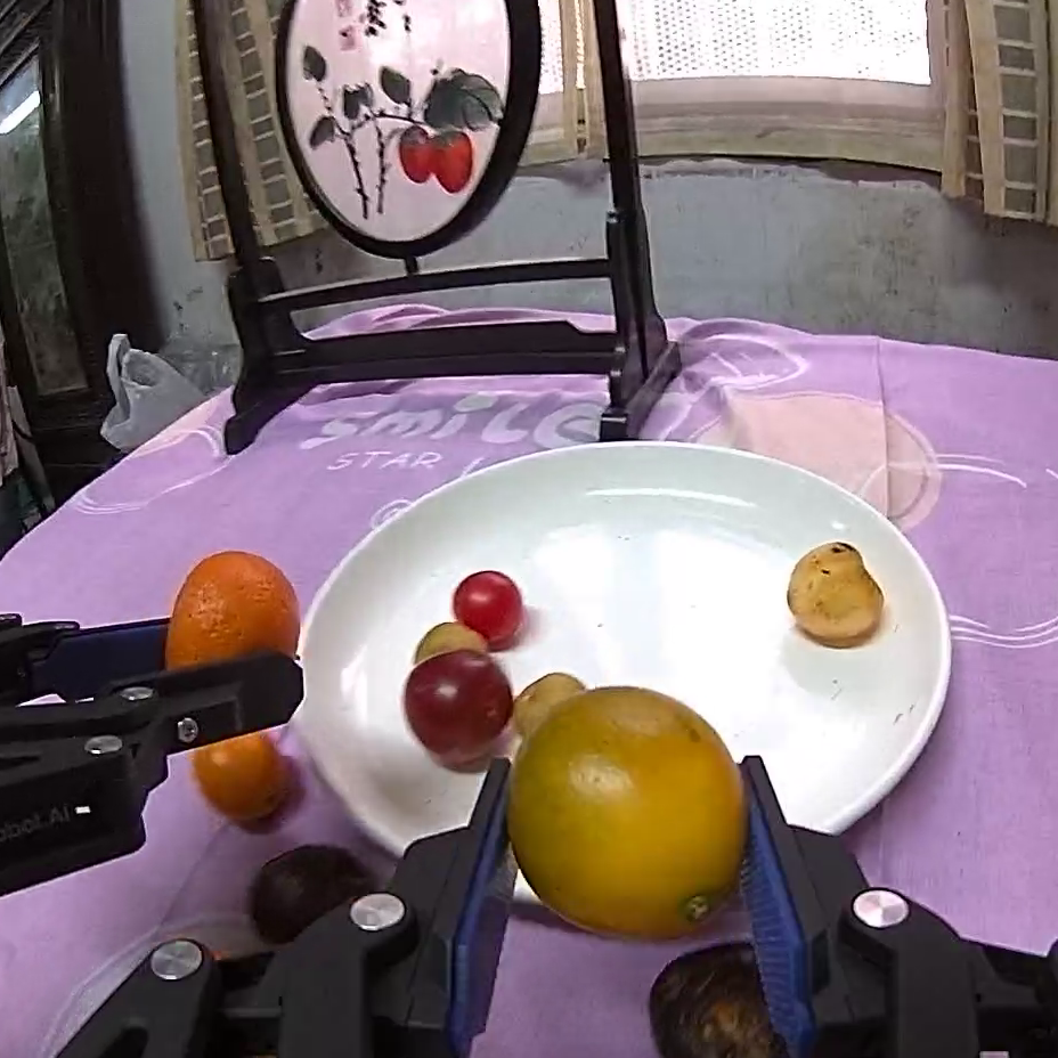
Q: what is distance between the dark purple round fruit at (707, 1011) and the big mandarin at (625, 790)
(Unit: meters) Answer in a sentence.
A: The distance from the dark purple round fruit at (707, 1011) to the big mandarin at (625, 790) is 0.099 m.
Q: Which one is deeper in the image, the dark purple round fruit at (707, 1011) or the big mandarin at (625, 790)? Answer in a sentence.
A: Of the big mandarin at (625, 790) and the dark purple round fruit at (707, 1011), the one with the larger depth is the dark purple round fruit.
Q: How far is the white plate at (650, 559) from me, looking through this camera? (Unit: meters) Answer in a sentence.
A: The distance between the camera and the white plate at (650, 559) comes out to 0.331 m.
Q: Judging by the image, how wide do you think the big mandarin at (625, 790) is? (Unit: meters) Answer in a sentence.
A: The real-world width of the big mandarin at (625, 790) is close to 0.036 m.
